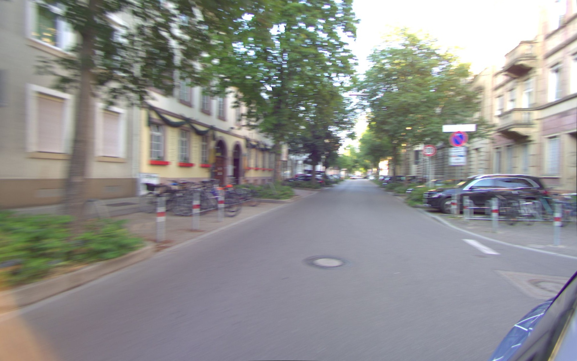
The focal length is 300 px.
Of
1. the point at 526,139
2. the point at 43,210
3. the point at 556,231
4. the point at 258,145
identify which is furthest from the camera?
the point at 258,145

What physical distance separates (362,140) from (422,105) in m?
37.8

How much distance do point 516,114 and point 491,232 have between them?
462 inches

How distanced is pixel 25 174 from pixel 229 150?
15.3m

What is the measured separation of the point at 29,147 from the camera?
31.3 feet

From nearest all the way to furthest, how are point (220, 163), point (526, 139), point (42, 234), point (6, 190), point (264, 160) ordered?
point (42, 234)
point (6, 190)
point (526, 139)
point (220, 163)
point (264, 160)

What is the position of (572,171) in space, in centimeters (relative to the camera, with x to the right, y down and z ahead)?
(1347, -27, 1399)

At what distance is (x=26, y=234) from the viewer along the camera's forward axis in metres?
4.00

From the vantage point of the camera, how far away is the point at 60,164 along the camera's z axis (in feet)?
34.6

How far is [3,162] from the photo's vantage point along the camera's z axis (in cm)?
886

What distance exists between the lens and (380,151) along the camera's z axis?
40.9m

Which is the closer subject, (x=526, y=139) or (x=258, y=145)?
(x=526, y=139)

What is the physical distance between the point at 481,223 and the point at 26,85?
15.1 meters

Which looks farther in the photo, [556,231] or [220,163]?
[220,163]

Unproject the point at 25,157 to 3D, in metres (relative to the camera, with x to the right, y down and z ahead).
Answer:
(-8.20, -0.59, 9.45)

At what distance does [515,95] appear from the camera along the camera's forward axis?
19.4 meters

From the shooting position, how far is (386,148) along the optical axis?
41.5 metres

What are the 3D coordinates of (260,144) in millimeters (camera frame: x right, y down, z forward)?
(-2451, -3187, 30414)

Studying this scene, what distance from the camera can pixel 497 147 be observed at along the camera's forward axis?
2151 centimetres

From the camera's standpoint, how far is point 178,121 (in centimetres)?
1696

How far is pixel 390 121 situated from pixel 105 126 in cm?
1393

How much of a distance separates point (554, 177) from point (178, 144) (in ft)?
65.6
